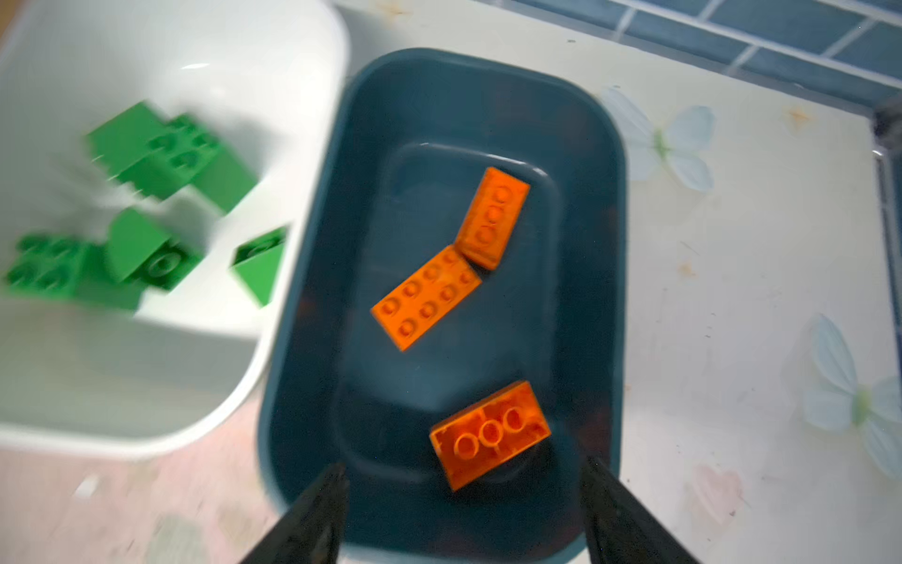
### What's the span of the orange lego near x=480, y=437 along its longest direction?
Roughly 0.064 m.

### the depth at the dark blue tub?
I'd say 0.218 m.

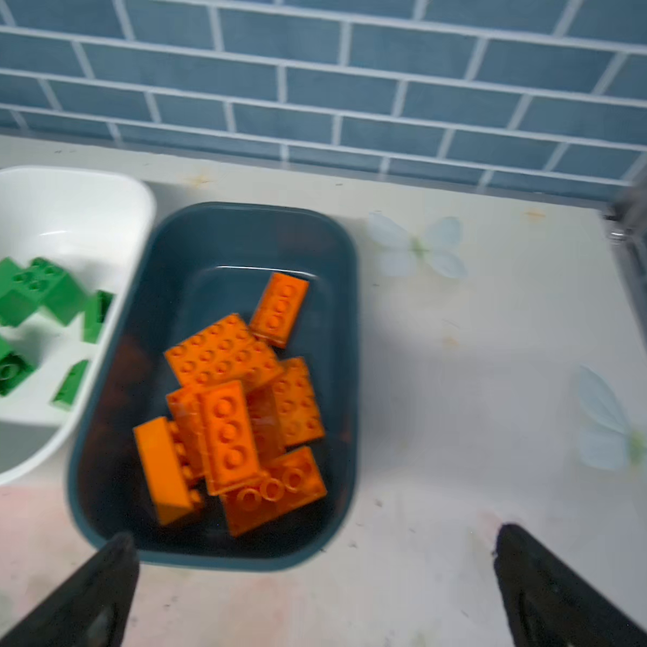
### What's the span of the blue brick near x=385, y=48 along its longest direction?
Roughly 0.112 m.

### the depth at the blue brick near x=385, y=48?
I'd say 0.348 m.

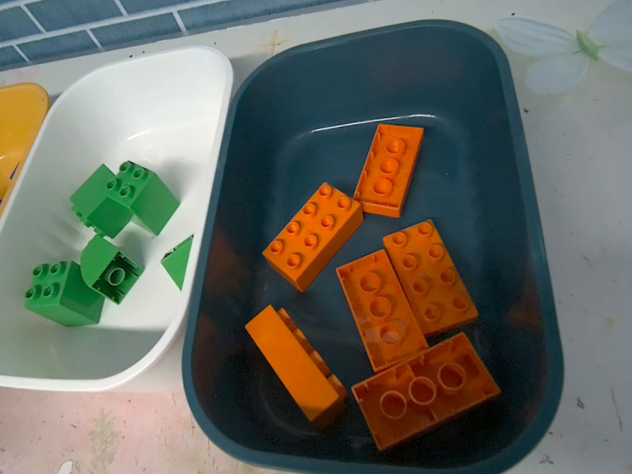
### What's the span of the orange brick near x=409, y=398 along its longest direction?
Roughly 0.064 m.

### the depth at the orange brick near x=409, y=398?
I'd say 0.207 m.

